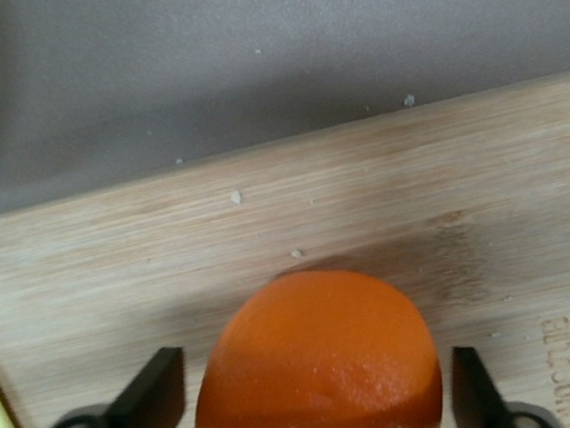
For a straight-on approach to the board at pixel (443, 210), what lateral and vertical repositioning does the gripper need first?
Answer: Go 4.2 cm to the right and 5.1 cm up.
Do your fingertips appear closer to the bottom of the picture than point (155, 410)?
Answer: No.
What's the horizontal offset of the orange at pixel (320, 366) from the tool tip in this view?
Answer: For the orange at pixel (320, 366): 0.3 cm to the right.
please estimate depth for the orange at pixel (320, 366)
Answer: 12.0 cm.
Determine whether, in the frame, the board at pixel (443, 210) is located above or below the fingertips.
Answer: The board at pixel (443, 210) appears above the fingertips in the frame.
